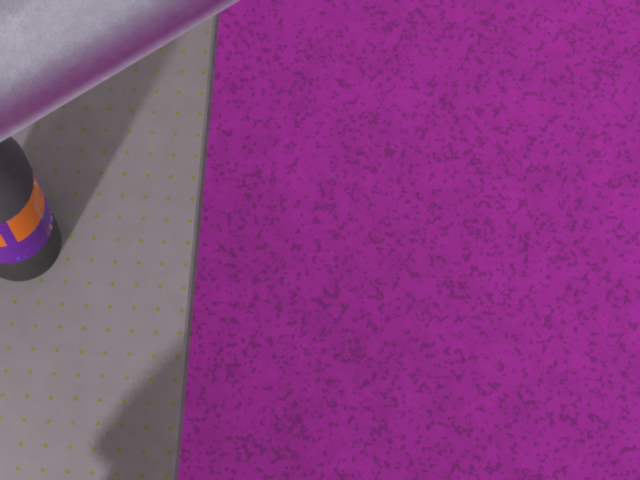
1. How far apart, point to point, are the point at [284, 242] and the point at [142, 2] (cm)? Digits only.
158.0
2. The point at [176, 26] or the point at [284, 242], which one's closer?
point at [176, 26]
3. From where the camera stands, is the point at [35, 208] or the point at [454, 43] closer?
point at [35, 208]
